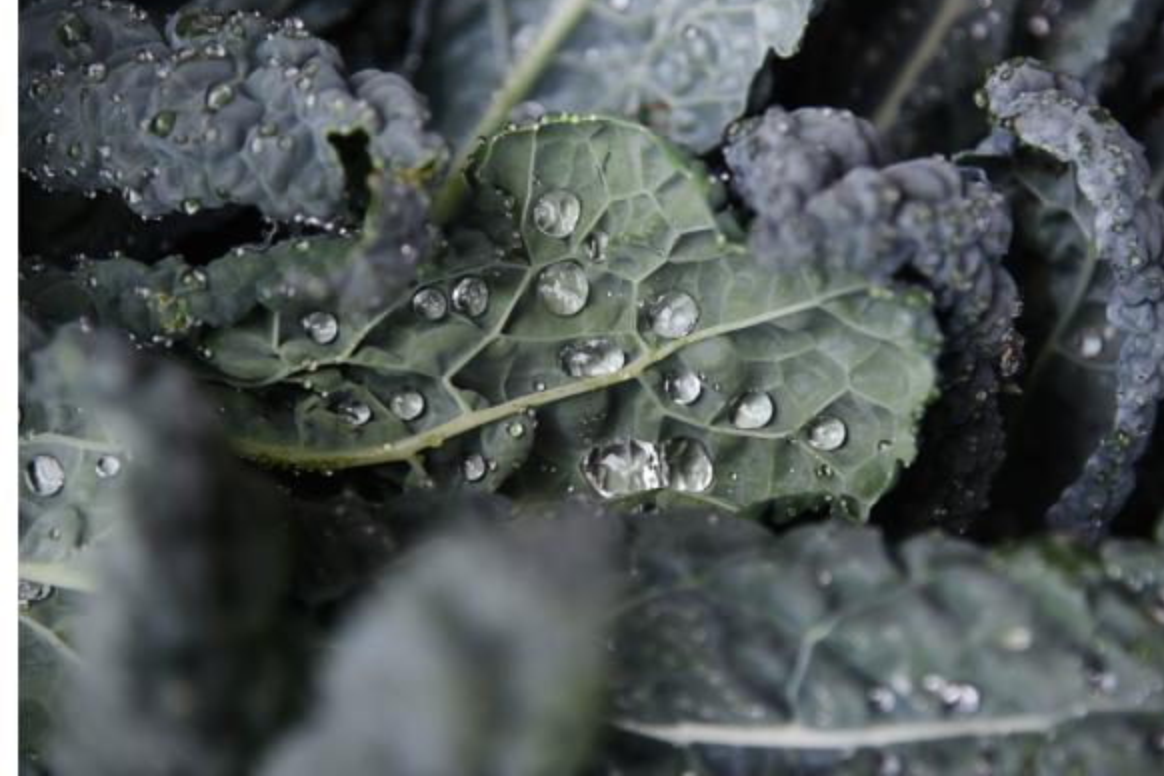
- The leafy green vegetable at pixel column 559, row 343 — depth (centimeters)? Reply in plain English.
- The distance from the camera to the leafy green vegetable at pixel column 559, row 343 is 24.2 cm.
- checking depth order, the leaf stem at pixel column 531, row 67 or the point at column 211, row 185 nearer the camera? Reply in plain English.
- Between the point at column 211, row 185 and the leaf stem at pixel column 531, row 67, the nearer to the camera turns out to be the point at column 211, row 185.
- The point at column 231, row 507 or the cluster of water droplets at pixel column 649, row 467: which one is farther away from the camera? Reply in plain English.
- Of the point at column 231, row 507 and the cluster of water droplets at pixel column 649, row 467, the one farther from the camera is the cluster of water droplets at pixel column 649, row 467.
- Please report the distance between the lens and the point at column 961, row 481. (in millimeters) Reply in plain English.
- From the lens, the point at column 961, row 481 is about 251 mm away.
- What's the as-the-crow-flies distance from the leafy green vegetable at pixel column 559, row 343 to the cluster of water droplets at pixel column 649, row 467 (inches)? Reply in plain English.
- distance from the leafy green vegetable at pixel column 559, row 343 to the cluster of water droplets at pixel column 649, row 467 is roughly 0.7 in
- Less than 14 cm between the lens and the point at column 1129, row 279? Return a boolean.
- False
